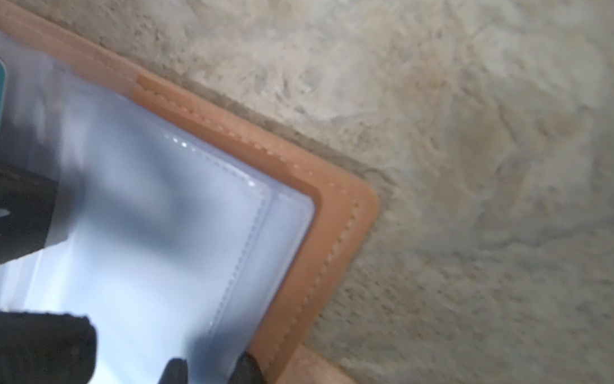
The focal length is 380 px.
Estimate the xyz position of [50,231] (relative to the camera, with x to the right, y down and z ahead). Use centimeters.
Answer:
(-7.4, 1.1, 9.7)

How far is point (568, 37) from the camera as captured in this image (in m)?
0.074

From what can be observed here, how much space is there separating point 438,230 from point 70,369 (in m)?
0.078

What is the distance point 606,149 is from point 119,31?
0.096 metres

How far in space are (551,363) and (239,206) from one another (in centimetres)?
6.8

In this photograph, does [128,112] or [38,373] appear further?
[128,112]

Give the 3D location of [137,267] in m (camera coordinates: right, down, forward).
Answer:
(-0.046, 0.020, 0.097)

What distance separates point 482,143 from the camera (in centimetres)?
8.1

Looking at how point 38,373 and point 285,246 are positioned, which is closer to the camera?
point 38,373

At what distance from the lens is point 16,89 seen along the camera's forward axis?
8.4 cm

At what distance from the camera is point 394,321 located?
94 mm

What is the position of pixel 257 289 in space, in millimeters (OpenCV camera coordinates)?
(-13, 22, 94)

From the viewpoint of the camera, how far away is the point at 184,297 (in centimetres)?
9.7

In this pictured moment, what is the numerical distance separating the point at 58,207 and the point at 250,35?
0.230 feet

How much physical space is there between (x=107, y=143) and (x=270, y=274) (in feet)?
0.167

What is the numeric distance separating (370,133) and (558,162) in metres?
0.031

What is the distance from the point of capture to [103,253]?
0.317 ft

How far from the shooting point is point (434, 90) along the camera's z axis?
0.078 meters

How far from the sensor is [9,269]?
103 mm

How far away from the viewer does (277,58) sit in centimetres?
7.9
